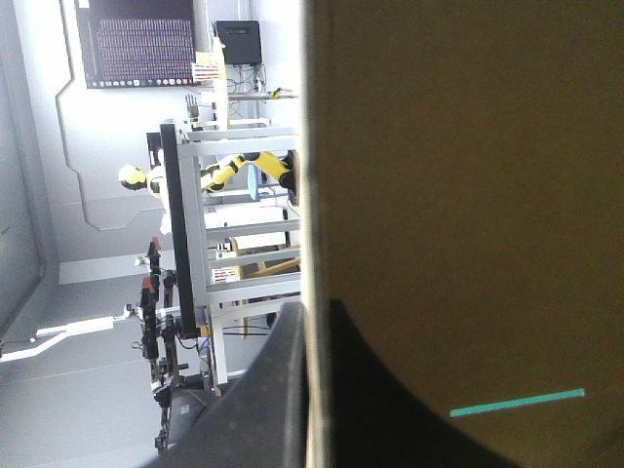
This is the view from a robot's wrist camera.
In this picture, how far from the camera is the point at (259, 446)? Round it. 6 centimeters.
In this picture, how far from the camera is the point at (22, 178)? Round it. 464 centimeters.
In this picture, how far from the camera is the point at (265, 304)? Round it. 162 centimeters.
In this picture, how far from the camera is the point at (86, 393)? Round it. 335 centimeters.
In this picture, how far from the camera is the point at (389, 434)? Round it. 6 centimeters.
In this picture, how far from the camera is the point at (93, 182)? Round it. 492 centimeters.
